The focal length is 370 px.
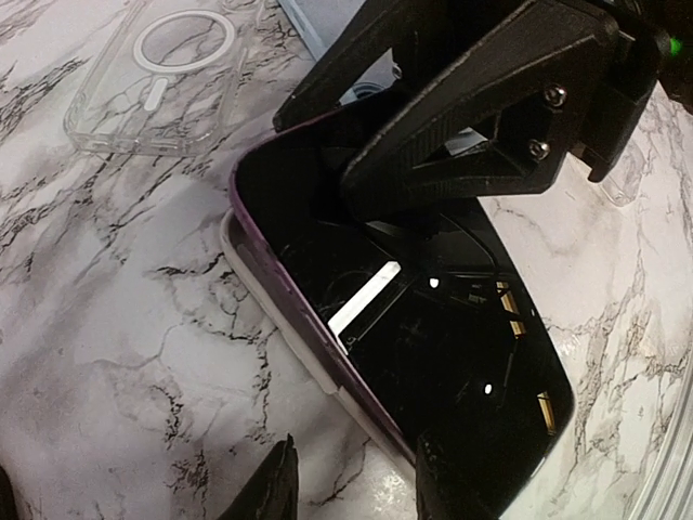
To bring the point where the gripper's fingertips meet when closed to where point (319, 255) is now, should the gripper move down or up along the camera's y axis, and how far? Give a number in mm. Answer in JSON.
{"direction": "up", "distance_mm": 56}

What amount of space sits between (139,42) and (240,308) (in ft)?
0.509

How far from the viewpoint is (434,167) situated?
0.321 feet

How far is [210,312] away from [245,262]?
0.83 inches

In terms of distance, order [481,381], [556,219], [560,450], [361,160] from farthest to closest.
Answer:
[556,219] → [560,450] → [481,381] → [361,160]

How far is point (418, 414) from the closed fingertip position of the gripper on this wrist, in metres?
0.021

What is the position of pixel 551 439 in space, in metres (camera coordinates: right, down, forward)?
(0.076, 0.066, 0.115)

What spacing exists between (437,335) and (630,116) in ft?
0.308

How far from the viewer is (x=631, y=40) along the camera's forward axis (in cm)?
7.0

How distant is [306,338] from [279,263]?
40 mm

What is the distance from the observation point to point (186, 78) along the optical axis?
0.145 meters

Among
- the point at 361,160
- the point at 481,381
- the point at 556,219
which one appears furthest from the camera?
the point at 556,219

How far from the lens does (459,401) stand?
10.3 cm

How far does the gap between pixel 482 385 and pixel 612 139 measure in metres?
0.093

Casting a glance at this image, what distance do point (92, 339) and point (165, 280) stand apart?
3.5 cm

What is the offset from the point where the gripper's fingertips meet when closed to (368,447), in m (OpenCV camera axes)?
(0.004, 0.009, 0.023)

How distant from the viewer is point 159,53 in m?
0.147

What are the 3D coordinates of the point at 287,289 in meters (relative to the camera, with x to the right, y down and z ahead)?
(-0.016, 0.006, 0.090)

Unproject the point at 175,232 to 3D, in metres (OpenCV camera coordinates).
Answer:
(-0.065, -0.013, 0.124)

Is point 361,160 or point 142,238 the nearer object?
point 361,160

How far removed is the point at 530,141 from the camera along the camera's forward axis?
100mm

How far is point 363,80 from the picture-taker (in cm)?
16.7

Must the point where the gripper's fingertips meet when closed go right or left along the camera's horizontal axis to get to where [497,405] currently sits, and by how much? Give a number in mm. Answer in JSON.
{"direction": "right", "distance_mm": 46}

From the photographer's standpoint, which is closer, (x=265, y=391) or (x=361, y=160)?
(x=361, y=160)

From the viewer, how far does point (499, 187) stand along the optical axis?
0.109 metres

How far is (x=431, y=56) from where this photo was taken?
4.48 inches

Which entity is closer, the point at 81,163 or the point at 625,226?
the point at 81,163
